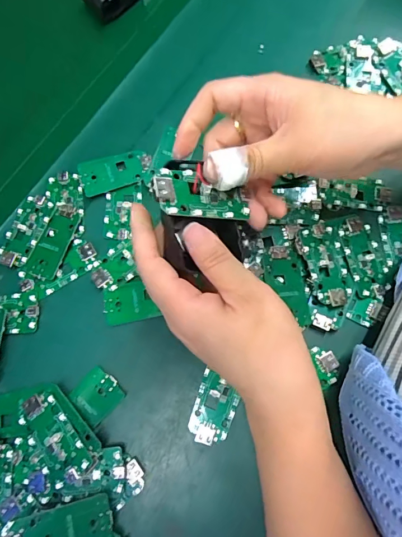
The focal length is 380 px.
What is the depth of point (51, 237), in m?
0.307
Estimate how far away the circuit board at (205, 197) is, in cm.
22.2
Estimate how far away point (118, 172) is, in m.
0.324
